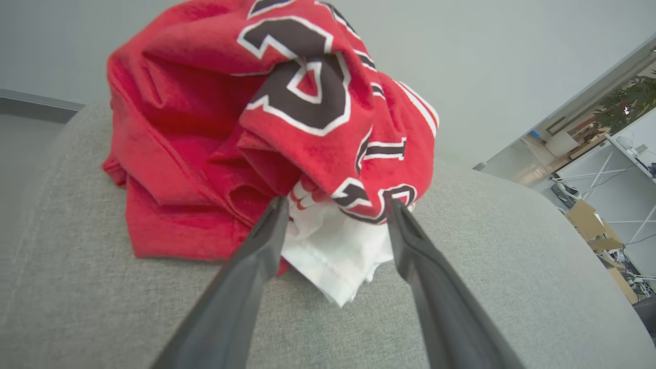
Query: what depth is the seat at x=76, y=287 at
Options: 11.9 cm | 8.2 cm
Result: 11.9 cm
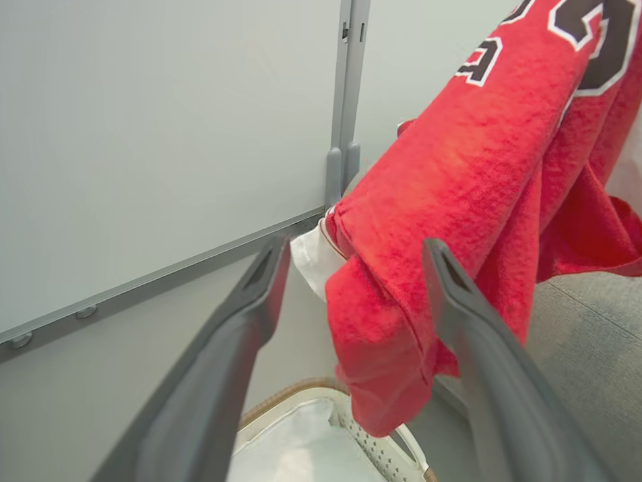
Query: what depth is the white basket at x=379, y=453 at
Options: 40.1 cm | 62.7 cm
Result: 40.1 cm
